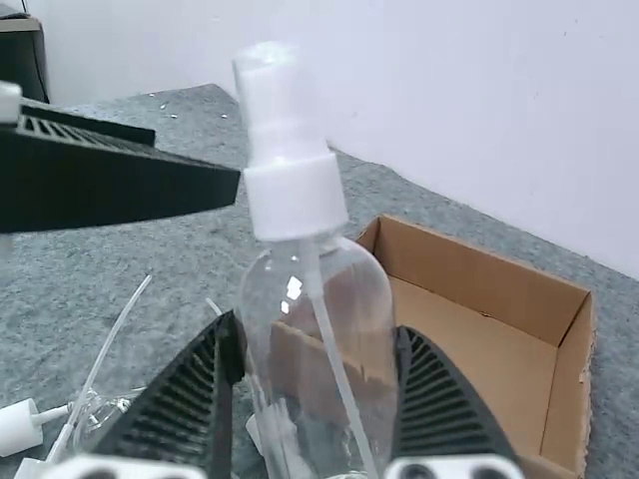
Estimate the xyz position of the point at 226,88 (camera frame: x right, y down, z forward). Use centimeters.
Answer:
(-17.4, -25.9, 76.9)

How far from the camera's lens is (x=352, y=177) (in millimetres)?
585

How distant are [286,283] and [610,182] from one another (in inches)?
18.55

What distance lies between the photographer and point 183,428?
0.09 meters

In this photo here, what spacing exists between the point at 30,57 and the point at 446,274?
1.33 m

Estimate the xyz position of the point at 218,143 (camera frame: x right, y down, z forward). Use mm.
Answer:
(-152, -134, 621)

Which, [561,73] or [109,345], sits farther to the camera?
[561,73]

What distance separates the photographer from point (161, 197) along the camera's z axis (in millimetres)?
128

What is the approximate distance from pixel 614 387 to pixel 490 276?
107 millimetres

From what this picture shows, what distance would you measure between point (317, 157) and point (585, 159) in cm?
46.4

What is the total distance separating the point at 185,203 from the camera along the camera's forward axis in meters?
0.13

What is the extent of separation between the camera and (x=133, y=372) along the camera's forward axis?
0.27 metres

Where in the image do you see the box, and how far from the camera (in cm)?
[559, 338], 34.0 cm

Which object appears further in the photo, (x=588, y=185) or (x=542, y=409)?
(x=588, y=185)

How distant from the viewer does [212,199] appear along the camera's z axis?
13.8 centimetres

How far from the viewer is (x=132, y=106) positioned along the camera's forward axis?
2.250 ft

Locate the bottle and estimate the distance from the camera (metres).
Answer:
[309,318], 0.109 metres

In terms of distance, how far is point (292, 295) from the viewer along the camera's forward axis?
0.358 feet
